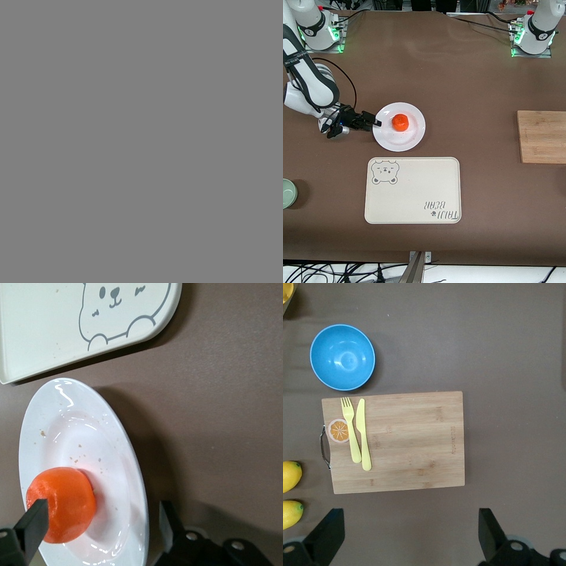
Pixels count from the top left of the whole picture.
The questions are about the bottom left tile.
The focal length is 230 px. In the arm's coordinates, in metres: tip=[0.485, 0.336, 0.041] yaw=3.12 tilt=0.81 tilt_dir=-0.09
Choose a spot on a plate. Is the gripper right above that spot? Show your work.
Plate: at (78, 431)
Where the gripper would land: (134, 496)
Error right in the picture ~ -0.093 m
Error up in the picture ~ 0.047 m
Picture right, in the arm's axes = (cos(yaw), sin(yaw)) = (cos(3.12), sin(3.12)) = (-1.000, 0.022)
Picture up, in the arm's axes = (-sin(yaw), cos(yaw)) = (-0.022, -1.000)
Move = error right * picture right + error up * picture up = -0.093 * (-1.000, 0.022) + 0.047 * (-0.022, -1.000) = (0.092, -0.049) m
Target = tip + move = (0.485, 0.336) + (0.092, -0.049) = (0.577, 0.287) m
Distance to move = sqrt(0.092**2 + (-0.049)**2) = 0.104 m
Lined up (within 0.02 m)? 0.104 >= 0.02, so no
